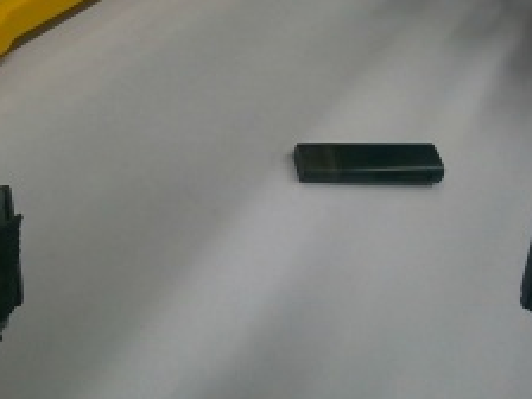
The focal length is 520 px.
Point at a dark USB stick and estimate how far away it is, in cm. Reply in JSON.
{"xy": [374, 165], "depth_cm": 21.0}
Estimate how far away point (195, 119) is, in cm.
22.5
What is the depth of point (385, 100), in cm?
25.3
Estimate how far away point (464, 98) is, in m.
0.263
